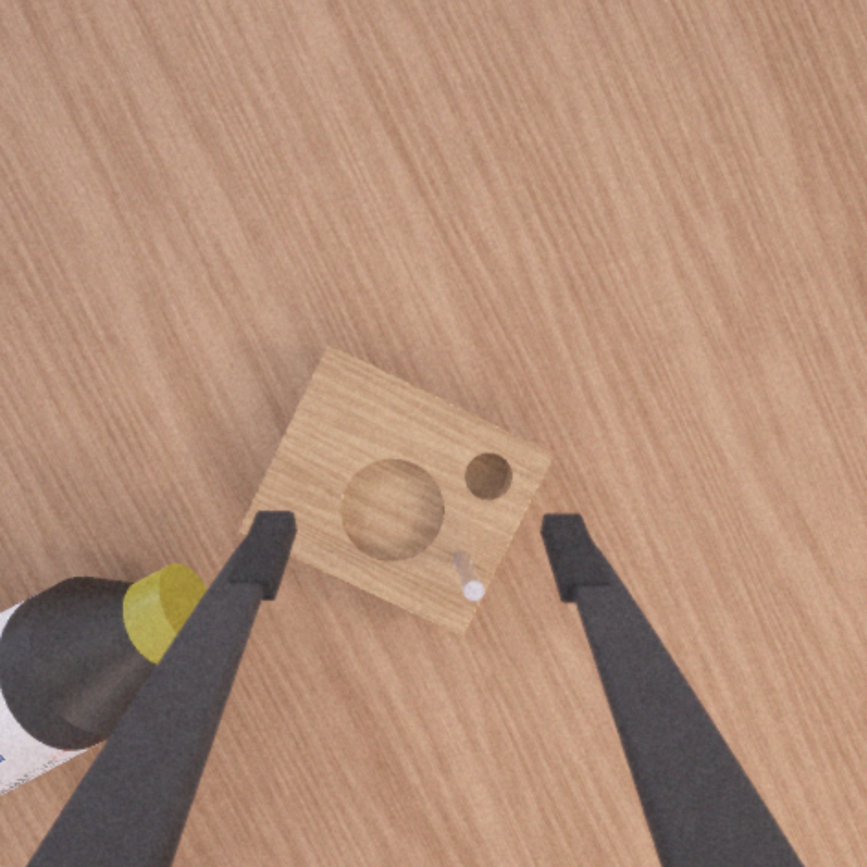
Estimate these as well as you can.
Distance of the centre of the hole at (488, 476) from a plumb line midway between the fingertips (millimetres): 27mm
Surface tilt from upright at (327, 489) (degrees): 90°
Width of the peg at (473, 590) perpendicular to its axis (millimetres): 6mm
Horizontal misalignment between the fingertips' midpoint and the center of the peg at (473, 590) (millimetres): 31mm
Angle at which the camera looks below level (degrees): 86°
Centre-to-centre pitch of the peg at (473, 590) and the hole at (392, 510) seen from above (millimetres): 31mm
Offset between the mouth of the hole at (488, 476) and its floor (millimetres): 9mm
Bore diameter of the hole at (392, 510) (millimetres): 37mm
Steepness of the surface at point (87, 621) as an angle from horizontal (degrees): 49°
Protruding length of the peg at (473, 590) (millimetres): 33mm
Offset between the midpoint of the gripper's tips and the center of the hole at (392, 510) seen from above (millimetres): 11mm
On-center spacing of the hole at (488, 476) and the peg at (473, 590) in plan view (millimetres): 31mm
